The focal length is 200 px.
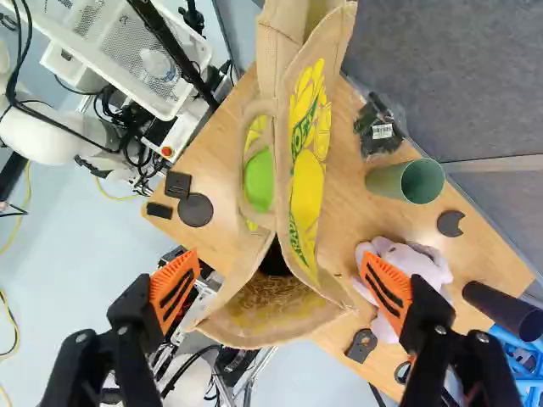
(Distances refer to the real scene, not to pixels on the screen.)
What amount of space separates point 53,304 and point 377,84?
2.12 meters

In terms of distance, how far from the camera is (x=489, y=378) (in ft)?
0.26

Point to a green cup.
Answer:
(406, 181)

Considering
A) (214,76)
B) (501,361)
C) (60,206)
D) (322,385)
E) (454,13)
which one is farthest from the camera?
(322,385)

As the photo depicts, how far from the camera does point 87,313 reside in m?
1.31

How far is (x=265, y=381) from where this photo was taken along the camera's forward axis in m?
1.43

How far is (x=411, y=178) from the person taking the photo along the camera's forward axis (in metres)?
0.46

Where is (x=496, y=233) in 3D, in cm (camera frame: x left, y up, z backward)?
(-65.3, -6.3, -58.7)

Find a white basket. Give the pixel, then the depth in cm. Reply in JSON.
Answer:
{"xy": [127, 83], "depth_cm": 50.2}

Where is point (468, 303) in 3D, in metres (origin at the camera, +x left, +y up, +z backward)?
(-0.601, -0.289, -0.623)

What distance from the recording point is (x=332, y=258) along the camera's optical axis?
0.58 metres

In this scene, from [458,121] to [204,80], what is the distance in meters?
0.65

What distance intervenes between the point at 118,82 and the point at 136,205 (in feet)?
3.06

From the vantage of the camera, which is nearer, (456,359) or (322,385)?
(456,359)

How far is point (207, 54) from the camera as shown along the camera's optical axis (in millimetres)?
491

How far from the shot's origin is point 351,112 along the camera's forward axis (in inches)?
20.43

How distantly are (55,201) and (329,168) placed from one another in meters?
1.63

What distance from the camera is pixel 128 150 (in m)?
0.71

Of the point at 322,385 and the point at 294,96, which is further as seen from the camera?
the point at 322,385
